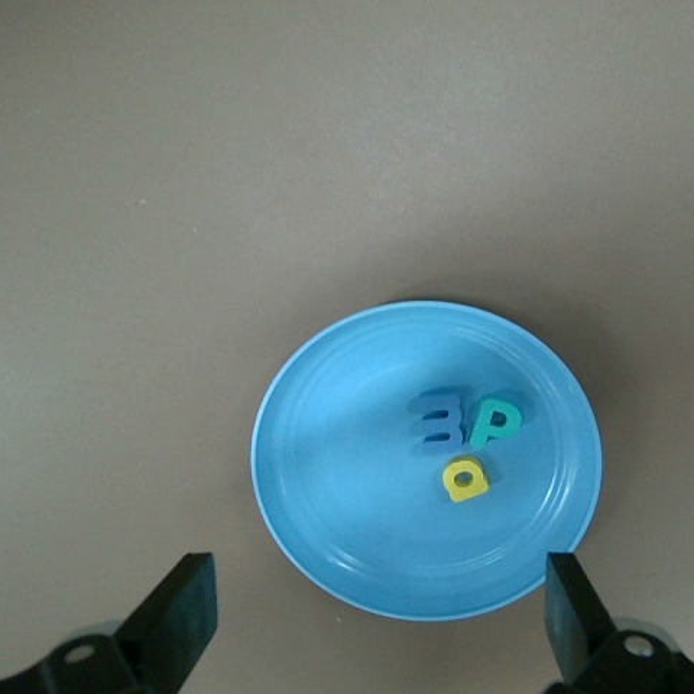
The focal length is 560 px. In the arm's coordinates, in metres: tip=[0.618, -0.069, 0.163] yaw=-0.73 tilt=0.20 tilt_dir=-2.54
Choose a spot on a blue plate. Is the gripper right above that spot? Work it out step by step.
Blue plate: pixel (357, 506)
Going straight down, the gripper lands at: (412, 382)
Error right in the picture ≈ -0.035 m
Error up in the picture ≈ -0.078 m
Picture right, in the arm's axes = (cos(yaw), sin(yaw)) = (cos(-0.73), sin(-0.73)) = (0.745, -0.667)
Picture up, in the arm's axes = (-sin(yaw), cos(yaw)) = (0.667, 0.745)
Move = error right × picture right + error up × picture up = -0.035 × (0.745, -0.667) + (-0.078) × (0.667, 0.745) = (-0.078, -0.035) m
New position = tip + move = (0.618, -0.069) + (-0.078, -0.035) = (0.540, -0.104) m
Length of the move = √((-0.078)² + (-0.035)²) = 0.085 m
Lined up (within 0.02 m)? 0.085 ≥ 0.02, so no
